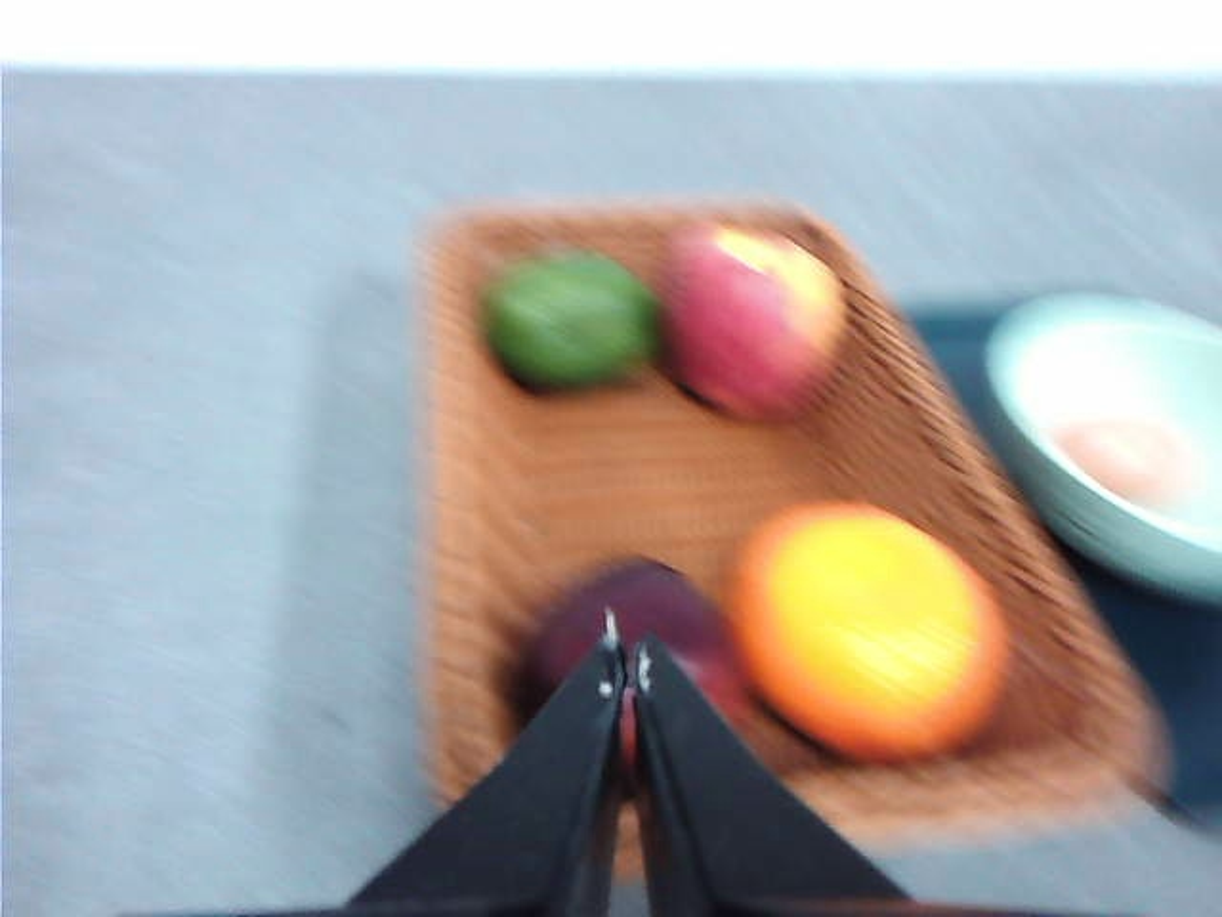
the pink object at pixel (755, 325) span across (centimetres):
7.7
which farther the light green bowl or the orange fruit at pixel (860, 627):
light green bowl
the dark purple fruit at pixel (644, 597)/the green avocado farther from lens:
green avocado
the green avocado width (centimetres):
7.4
